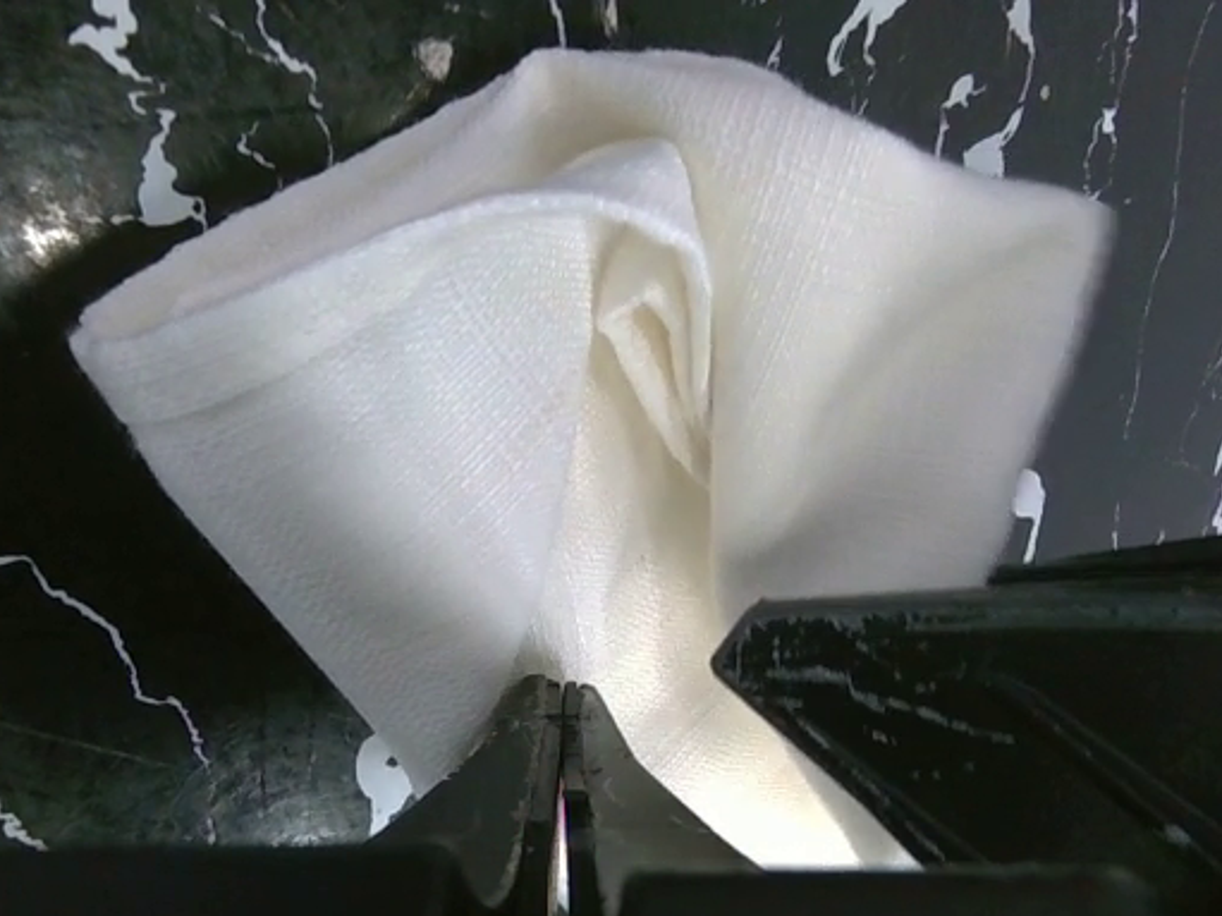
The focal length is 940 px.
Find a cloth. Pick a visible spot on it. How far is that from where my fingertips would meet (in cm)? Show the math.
Where the fingertips would meet: at (567, 704), depth: about 14.9 cm
Cloth: at (637, 347), depth: about 12.6 cm
Ahead = object depth - fingertip depth = 12.6 - 14.9 = -2.3 cm
Right of the fingertips: about 1.0 cm
Down from the fingertips: about -5.1 cm
Distance = sqrt(ahead^2 + right^2 + down^2) = sqrt((-2.3)^2 + 1.0^2 + (-5.1)^2) = 5.7 cm
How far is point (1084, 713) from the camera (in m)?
0.105
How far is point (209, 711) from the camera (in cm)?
12.5
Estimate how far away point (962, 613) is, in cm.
11.1
